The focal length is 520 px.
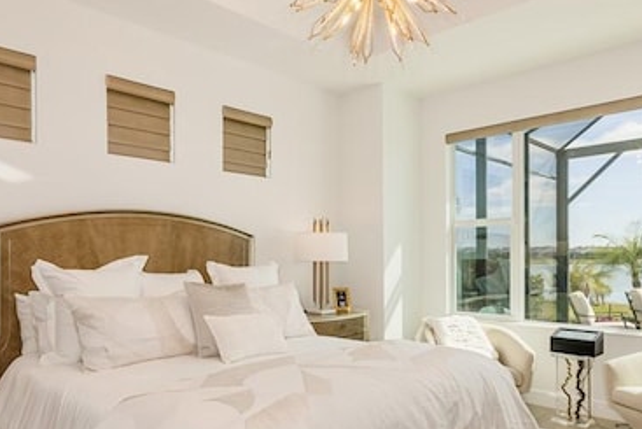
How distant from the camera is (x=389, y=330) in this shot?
4825 millimetres

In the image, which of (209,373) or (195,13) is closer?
(209,373)

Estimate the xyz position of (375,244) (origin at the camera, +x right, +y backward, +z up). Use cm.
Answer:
(48, -486, -29)

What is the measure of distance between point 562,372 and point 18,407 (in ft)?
13.5

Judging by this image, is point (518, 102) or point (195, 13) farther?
point (518, 102)

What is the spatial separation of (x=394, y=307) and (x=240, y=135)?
2119mm

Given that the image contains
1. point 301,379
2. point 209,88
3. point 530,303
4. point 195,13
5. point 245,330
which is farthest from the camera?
point 530,303

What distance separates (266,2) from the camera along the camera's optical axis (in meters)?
3.70

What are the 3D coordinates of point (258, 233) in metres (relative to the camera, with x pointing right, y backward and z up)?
(-0.55, -4.38, -0.17)

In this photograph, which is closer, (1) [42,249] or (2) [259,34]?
(1) [42,249]

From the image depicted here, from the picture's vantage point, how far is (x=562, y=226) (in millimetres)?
4752

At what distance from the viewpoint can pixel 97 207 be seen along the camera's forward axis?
3.26m

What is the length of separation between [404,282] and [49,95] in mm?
3471

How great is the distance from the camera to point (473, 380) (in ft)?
7.75

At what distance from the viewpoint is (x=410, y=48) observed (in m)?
4.27

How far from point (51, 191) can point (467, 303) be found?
153 inches

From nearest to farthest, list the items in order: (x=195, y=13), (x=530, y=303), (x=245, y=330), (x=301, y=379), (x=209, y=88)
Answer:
(x=301, y=379) < (x=245, y=330) < (x=195, y=13) < (x=209, y=88) < (x=530, y=303)

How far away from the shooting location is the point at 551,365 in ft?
15.0

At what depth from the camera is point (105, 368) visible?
2.26 meters

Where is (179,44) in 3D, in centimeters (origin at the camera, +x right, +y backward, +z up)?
(-106, -384, 124)

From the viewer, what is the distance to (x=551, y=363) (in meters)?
4.57

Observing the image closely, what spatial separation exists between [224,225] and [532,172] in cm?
280

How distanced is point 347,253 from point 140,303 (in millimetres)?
2351
